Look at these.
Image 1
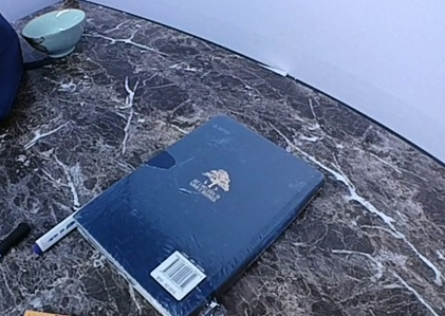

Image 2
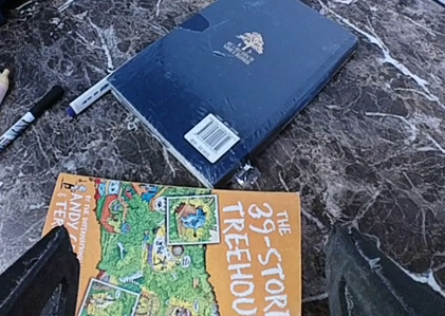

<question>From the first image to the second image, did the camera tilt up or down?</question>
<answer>down</answer>
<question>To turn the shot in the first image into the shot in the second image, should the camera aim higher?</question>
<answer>no</answer>
